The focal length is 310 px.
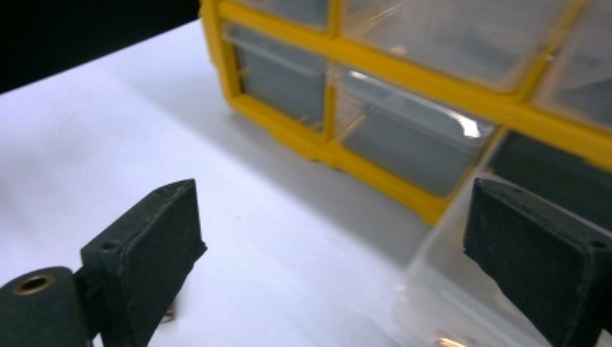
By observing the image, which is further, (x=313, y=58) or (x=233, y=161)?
(x=233, y=161)

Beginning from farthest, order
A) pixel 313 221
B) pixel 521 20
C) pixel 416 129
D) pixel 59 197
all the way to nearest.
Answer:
pixel 59 197 > pixel 313 221 > pixel 416 129 > pixel 521 20

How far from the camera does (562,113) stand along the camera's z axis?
0.153 m

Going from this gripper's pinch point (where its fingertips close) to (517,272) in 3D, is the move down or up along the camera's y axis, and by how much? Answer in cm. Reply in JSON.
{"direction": "down", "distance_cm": 1.9}

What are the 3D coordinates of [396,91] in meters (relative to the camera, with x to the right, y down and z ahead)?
(0.058, -0.052, 0.201)

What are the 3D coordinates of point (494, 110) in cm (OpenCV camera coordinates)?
(10.1, -3.3, 16.7)

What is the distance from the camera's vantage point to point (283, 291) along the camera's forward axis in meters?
0.217

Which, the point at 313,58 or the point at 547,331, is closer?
the point at 547,331

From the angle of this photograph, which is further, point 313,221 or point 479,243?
point 313,221

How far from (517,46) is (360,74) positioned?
0.091 m

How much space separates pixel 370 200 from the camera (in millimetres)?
269

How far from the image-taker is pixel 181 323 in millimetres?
205

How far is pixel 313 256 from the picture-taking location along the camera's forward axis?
235mm

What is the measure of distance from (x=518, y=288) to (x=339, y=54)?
17.6 centimetres

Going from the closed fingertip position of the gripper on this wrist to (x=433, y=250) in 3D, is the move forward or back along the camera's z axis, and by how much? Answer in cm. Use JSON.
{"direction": "forward", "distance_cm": 2.0}

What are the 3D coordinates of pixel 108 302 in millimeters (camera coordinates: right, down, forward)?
(-40, 26, 63)

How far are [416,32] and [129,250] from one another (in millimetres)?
180

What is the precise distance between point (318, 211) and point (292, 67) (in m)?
0.118

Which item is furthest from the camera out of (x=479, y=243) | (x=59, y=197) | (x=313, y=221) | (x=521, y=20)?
(x=59, y=197)

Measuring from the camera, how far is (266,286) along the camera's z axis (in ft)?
0.722

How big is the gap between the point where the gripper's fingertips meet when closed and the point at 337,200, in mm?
160

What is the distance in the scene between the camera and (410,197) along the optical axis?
24.5 cm

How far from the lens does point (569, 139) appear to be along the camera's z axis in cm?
15.2

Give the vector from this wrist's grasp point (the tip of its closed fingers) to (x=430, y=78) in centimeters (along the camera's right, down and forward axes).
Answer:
(6.4, -6.1, 7.0)

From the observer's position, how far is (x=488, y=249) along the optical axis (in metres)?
0.089

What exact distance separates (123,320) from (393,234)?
0.691ft

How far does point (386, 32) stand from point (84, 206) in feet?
0.919
